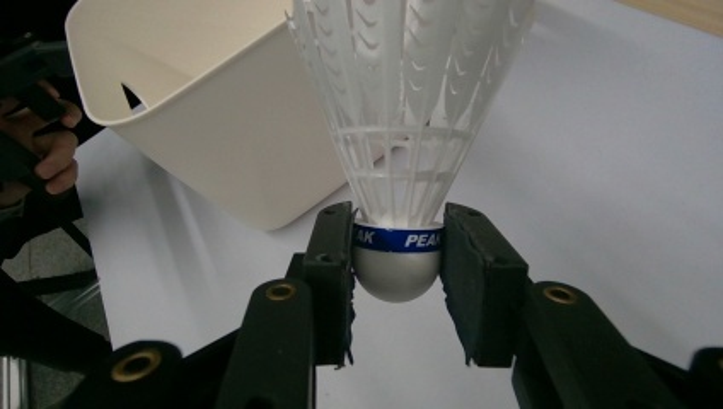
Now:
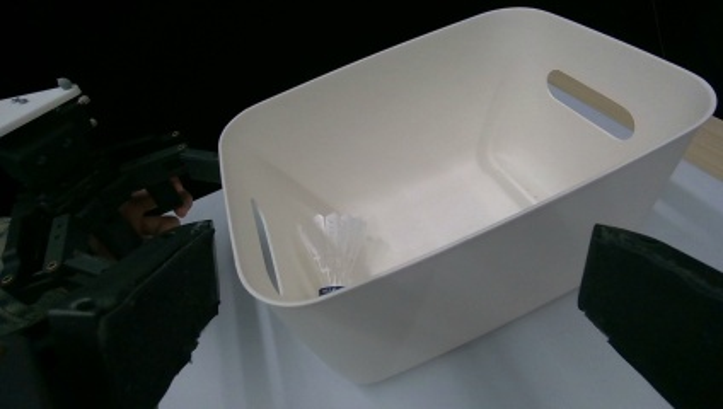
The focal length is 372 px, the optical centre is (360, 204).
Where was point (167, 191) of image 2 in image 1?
[43, 98]
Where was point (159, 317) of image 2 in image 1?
on the gripper
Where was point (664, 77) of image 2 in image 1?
out of view
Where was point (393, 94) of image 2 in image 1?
out of view
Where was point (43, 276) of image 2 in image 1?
out of view
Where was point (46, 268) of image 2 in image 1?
out of view
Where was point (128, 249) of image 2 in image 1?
[21, 163]
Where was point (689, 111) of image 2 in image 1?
out of view
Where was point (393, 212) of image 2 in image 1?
hidden
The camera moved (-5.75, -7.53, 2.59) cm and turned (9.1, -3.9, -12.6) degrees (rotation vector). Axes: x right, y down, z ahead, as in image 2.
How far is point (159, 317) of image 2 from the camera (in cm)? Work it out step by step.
Match in image 1: it moves with the camera, so can't triangulate
Depth by eye ~ 6.6 cm
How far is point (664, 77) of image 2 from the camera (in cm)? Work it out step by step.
Match in image 1: out of view, so can't triangulate
Depth by eye ~ 20.8 cm
